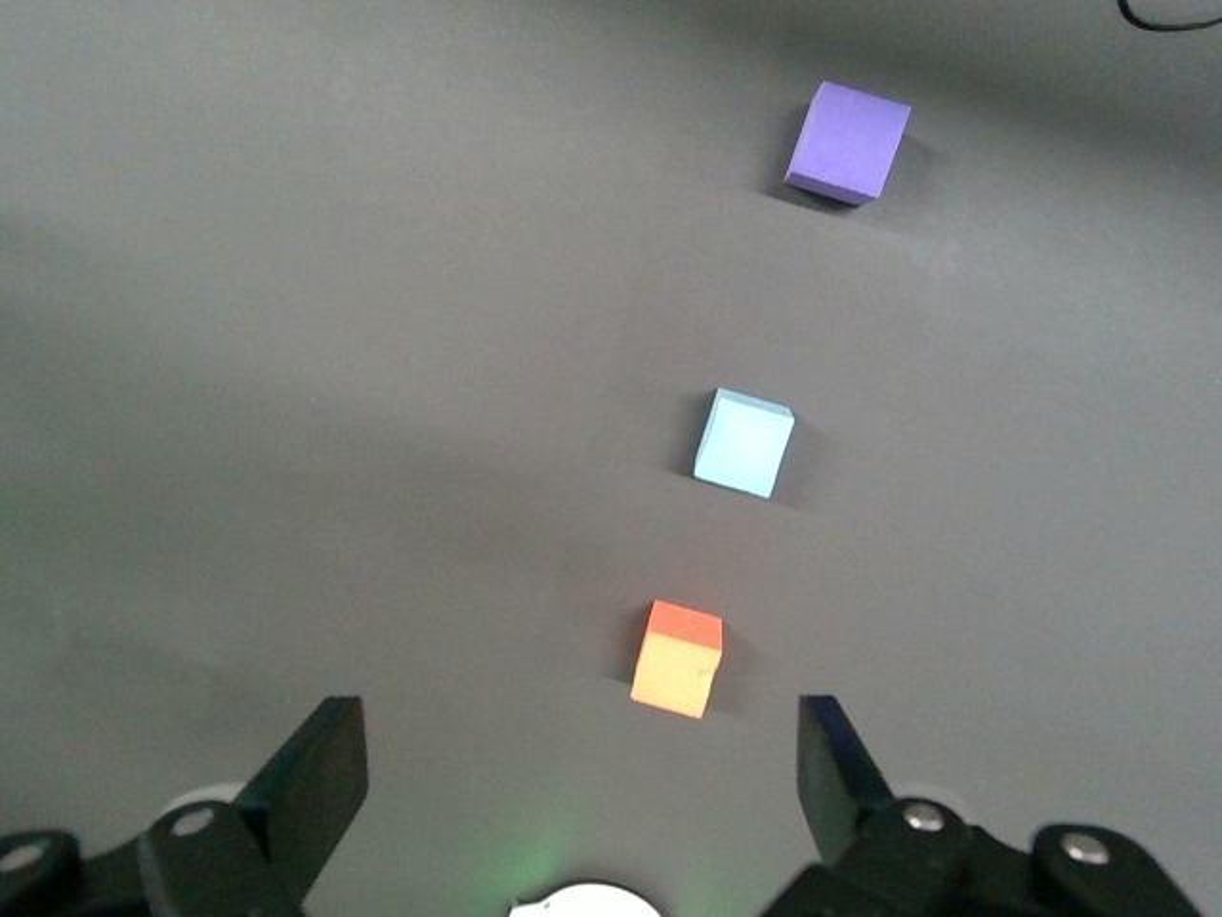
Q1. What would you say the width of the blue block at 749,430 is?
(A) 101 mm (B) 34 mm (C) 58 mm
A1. C

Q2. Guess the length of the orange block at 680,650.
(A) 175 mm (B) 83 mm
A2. B

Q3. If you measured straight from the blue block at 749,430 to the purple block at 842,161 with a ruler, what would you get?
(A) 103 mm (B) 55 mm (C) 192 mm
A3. C

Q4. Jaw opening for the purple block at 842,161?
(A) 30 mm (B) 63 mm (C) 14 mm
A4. B

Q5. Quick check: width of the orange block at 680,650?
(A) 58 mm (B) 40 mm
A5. A

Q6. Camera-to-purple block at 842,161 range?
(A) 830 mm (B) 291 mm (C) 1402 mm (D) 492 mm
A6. D

